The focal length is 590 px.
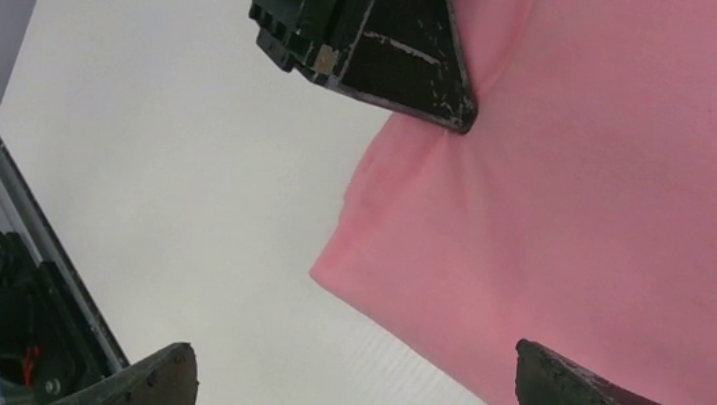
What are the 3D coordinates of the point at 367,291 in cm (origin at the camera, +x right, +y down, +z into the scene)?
(0.5, 4.7, 30.2)

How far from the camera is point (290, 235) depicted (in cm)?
34.5

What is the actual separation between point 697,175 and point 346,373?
188 mm

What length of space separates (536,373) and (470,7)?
20.2 cm

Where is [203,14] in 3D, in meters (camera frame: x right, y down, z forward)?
(-0.109, -0.132, 0.427)

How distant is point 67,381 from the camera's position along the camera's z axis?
0.472 m

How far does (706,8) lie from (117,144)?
41.6 cm

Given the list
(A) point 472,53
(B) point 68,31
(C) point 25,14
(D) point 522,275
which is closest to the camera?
(D) point 522,275

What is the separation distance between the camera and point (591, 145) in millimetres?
242

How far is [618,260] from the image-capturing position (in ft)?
0.753

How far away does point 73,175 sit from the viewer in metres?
0.525

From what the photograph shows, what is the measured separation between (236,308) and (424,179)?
0.508 feet

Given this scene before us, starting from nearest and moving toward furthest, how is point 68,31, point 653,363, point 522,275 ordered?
point 653,363 < point 522,275 < point 68,31

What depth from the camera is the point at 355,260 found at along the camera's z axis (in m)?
0.310

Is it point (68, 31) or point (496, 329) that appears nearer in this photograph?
point (496, 329)

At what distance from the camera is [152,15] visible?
18.58 inches

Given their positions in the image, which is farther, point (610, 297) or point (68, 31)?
point (68, 31)

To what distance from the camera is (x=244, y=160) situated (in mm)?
379

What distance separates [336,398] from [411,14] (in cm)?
19.5

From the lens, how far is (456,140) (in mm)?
281

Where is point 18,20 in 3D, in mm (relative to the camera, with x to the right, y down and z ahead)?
(-377, -200, 668)

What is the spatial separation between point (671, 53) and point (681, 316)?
100 millimetres

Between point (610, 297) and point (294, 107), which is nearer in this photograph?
point (610, 297)
